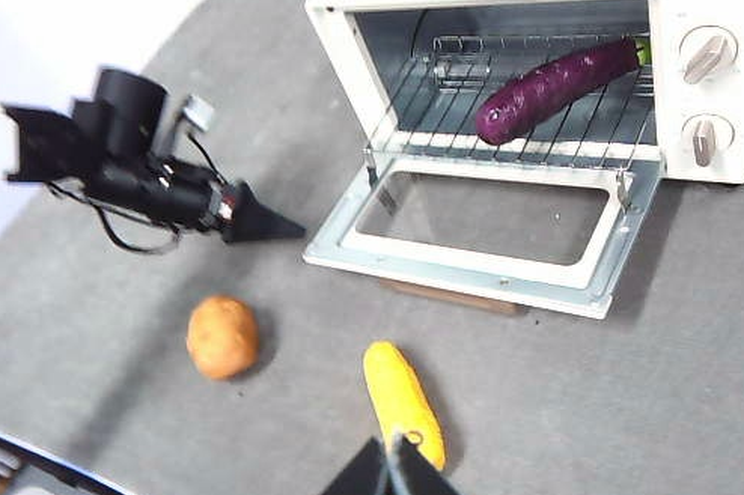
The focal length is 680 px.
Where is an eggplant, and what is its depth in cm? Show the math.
Position in the image: (559, 88)
Edge pixels: (475, 132), (634, 39)
Apparent size = sqrt((634 - 475)**2 + (132 - 39)**2) = 184 px
True size ~ 15.8 cm
Depth = focal length * true size / apparent size = 680 * 15.8 / 184 = 58.4 cm
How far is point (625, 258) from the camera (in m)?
0.52
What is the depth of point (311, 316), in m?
0.66
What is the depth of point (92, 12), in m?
1.34
